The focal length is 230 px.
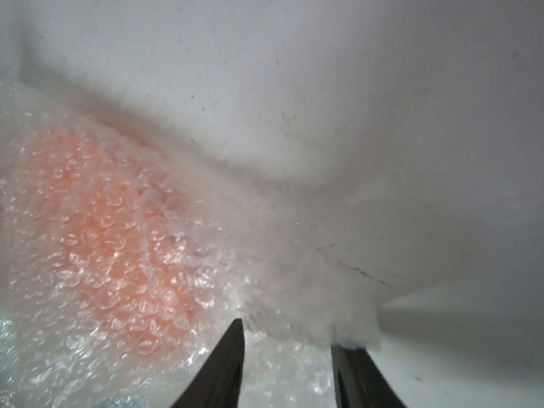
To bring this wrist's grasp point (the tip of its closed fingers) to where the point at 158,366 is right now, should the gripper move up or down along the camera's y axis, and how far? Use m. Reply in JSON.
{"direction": "down", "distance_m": 0.029}

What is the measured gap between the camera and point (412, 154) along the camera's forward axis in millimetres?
69

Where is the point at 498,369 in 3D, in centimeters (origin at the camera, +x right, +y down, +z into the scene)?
(8.2, 5.6, 7.8)

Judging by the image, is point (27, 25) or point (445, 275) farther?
point (27, 25)

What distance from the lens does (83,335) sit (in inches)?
5.13

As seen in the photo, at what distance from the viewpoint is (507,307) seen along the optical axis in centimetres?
7.0

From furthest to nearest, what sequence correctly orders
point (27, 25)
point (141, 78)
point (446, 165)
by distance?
point (27, 25)
point (141, 78)
point (446, 165)

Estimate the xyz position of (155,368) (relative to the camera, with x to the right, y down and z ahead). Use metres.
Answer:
(-0.061, 0.081, 0.125)

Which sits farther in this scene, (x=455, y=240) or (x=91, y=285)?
(x=91, y=285)

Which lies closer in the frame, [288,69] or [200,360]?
[288,69]

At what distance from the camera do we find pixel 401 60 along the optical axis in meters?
0.063

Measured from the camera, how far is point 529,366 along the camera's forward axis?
73mm

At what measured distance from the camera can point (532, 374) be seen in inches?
2.88

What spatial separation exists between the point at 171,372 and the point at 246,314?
58mm

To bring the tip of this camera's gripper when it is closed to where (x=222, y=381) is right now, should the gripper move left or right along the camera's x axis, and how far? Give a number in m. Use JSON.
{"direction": "left", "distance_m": 0.021}

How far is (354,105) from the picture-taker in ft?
0.235

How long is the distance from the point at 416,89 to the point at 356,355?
0.078m

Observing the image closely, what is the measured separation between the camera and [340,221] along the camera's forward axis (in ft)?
0.285

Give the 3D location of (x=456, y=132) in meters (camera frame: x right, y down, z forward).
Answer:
(0.052, -0.019, 0.062)

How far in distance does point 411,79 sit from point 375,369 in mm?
80

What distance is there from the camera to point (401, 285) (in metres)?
0.084

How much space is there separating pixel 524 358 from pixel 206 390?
4.08 inches

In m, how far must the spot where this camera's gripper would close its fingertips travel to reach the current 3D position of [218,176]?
0.069

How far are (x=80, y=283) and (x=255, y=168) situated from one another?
0.357 feet

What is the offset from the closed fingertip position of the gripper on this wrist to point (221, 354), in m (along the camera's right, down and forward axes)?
(-0.022, -0.005, -0.020)

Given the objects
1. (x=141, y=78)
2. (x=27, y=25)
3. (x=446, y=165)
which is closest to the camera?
(x=446, y=165)

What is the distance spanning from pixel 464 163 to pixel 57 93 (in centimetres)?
19.5
